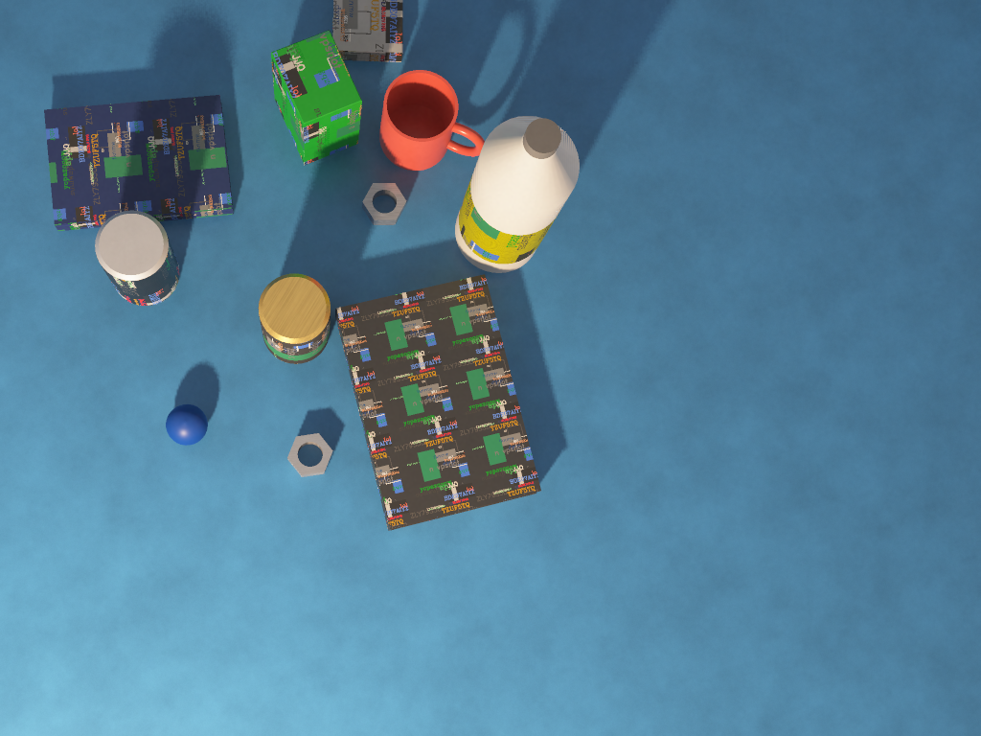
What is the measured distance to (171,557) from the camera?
142.4 cm

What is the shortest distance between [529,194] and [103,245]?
0.396 meters

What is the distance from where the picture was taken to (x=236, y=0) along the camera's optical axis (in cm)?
152.2

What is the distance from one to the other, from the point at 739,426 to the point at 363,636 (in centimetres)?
43.5

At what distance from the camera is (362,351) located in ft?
4.734

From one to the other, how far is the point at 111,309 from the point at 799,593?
2.444ft

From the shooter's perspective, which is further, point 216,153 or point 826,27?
point 826,27

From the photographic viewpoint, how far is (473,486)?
56.46 inches

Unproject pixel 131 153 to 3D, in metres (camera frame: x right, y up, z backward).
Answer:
(-0.356, 0.212, -1.460)

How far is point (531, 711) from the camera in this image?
1440 millimetres

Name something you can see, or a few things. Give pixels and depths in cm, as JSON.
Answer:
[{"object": "box", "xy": [316, 97], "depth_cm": 137.9}, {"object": "ball", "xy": [187, 425], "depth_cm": 140.7}]

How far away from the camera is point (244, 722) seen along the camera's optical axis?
4.617 feet

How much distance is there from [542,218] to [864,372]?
0.433 meters

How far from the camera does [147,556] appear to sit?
142.1 cm

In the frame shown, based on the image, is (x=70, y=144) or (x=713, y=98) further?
(x=713, y=98)

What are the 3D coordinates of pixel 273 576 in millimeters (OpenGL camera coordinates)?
(-211, -203, -1432)

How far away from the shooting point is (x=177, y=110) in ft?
4.832
